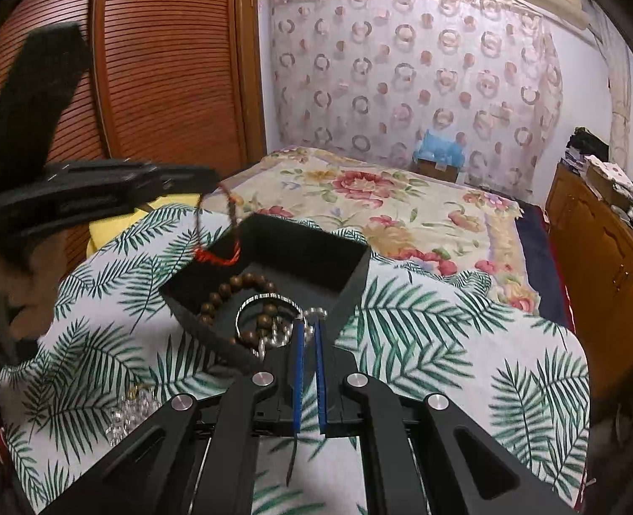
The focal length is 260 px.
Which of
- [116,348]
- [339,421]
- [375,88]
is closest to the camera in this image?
[339,421]

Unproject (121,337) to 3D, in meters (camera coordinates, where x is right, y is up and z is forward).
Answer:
(-0.200, -0.080, 0.200)

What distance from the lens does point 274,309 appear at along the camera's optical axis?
216mm

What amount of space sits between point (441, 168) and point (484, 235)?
3.061ft

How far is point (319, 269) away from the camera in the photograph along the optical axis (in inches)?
9.57

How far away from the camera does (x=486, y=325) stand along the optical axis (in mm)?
202

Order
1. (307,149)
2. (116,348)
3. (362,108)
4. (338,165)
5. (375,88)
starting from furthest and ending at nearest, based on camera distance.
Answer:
1. (362,108)
2. (375,88)
3. (307,149)
4. (338,165)
5. (116,348)

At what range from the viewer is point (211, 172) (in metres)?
0.153

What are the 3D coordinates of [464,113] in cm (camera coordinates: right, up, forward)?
(106.1, 103.0, 142.2)

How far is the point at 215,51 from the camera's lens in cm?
83.6

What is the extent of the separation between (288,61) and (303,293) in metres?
2.193

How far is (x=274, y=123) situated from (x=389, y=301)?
227.3 centimetres

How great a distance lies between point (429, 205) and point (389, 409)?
1.053 metres

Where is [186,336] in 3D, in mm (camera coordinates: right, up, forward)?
(-118, -72, 207)

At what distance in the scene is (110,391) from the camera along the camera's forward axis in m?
0.153

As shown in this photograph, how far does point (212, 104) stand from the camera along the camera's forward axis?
967 mm

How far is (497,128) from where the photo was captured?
4.409ft

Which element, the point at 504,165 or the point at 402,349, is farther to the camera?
the point at 504,165

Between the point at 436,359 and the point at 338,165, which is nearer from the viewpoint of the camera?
the point at 436,359

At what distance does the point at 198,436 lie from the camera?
0.190 feet

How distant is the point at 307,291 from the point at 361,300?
0.053 meters

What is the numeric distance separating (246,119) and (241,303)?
128.0cm

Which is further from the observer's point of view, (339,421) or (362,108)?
(362,108)
